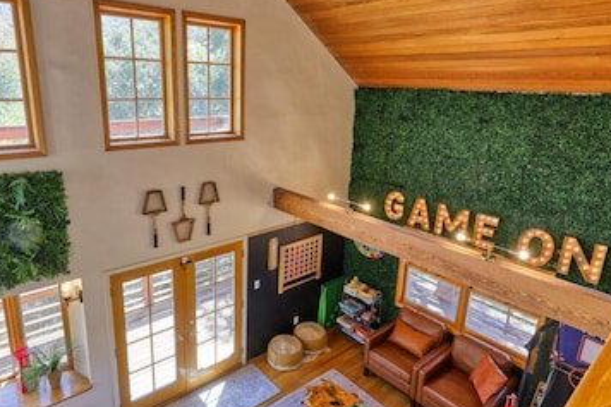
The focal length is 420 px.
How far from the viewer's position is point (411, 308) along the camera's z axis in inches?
250

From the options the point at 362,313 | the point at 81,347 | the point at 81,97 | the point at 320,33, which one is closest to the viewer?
the point at 81,97

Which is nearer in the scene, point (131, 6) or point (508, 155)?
point (131, 6)

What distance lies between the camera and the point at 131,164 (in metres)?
4.11

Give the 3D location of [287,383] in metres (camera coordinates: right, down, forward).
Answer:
(-0.27, 2.39, 5.74)

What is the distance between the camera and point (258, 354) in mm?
6148

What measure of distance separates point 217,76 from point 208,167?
3.35 ft

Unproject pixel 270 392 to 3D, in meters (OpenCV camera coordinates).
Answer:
(-0.48, 2.43, 5.53)

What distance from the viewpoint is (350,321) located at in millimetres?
6723

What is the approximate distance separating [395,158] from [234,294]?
9.56ft

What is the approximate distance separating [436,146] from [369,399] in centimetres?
335

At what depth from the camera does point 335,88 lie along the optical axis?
5964 millimetres

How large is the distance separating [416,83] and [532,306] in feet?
10.5

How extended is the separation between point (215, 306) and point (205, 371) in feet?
2.95

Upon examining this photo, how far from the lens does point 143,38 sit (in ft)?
13.2

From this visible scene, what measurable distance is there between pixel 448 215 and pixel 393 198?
0.84 m

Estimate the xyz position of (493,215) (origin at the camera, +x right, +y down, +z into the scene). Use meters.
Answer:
(2.21, 0.13, 5.26)

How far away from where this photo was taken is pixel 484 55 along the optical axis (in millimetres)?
4402

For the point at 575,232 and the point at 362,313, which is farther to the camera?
the point at 362,313

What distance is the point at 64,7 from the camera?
11.2 ft

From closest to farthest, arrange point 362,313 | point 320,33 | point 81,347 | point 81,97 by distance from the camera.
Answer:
point 81,97 < point 81,347 < point 320,33 < point 362,313

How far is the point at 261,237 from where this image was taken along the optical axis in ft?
18.4

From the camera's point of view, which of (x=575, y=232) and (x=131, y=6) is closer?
(x=131, y=6)
